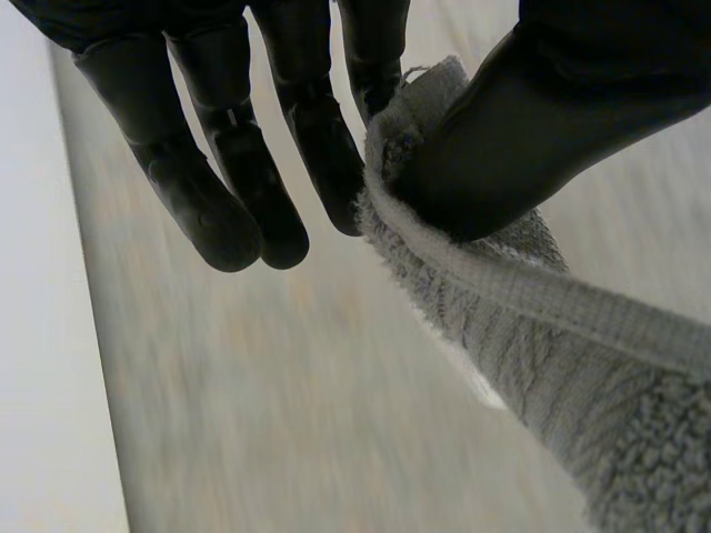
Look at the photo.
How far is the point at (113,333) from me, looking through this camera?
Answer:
54.9 centimeters.
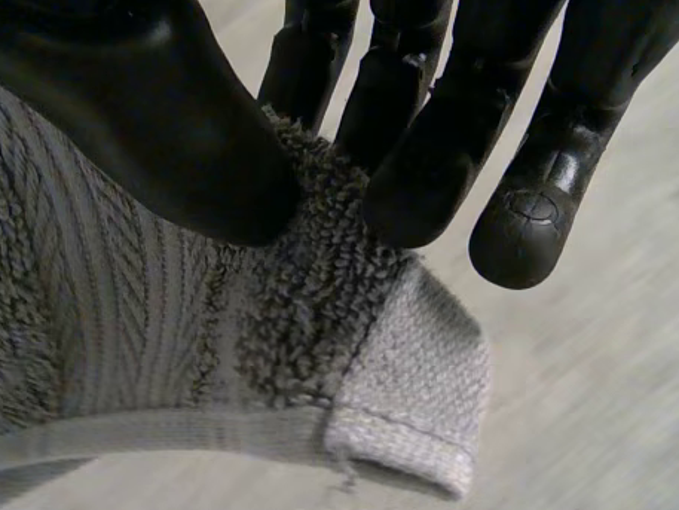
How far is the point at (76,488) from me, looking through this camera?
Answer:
51.1 centimeters.
